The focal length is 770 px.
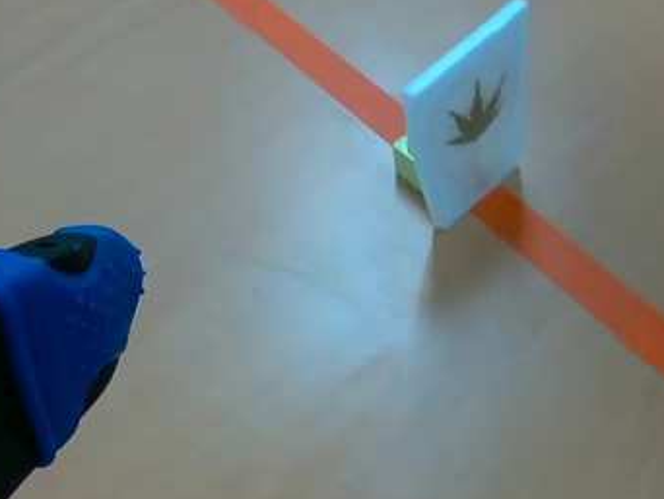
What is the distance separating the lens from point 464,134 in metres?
0.279

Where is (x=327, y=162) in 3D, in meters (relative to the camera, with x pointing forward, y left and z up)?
(0.336, 0.002, 0.038)

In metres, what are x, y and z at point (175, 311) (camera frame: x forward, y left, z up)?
(0.312, 0.062, -0.025)

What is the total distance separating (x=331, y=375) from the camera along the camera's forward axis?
0.293m

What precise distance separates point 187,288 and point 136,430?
5.9 cm

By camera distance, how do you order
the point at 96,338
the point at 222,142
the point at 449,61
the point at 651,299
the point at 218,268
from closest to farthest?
the point at 96,338
the point at 449,61
the point at 651,299
the point at 218,268
the point at 222,142

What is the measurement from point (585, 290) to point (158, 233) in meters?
0.178

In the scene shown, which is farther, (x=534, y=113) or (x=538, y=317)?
(x=534, y=113)

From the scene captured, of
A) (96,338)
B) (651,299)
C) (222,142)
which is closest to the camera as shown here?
(96,338)

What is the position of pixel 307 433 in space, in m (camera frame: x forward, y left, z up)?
(0.284, 0.009, -0.068)

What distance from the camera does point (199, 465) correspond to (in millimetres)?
284

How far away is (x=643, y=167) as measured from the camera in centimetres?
31.6

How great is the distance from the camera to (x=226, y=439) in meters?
0.286

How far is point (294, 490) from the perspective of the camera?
0.904ft

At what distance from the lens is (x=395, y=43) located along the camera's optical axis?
361 mm

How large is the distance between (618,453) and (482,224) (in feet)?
0.338

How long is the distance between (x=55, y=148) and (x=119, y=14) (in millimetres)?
83

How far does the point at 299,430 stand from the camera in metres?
0.285

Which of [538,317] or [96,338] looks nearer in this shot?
[96,338]

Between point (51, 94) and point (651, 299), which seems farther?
point (51, 94)

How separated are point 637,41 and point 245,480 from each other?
259 mm

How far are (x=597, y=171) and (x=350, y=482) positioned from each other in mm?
163

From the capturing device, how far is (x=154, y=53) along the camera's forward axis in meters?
0.376
